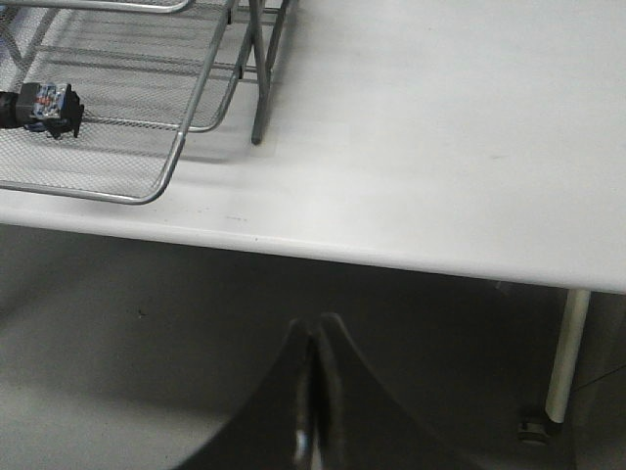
Measured from the camera, the point at (127, 33) is 58.8 cm away.
The Euclidean distance from the point at (516, 89) to the point at (375, 265) measures 26.4 cm.
Seen from the camera, the point at (59, 412) lies at a depth of 112.1 cm.
The depth of the point at (555, 385) is 88.8 cm.
The distance of the point at (563, 61) from the point at (59, 412) is about 120.7 cm.
Of the point at (516, 89) and the point at (375, 265), the lower depth value goes to the point at (375, 265).
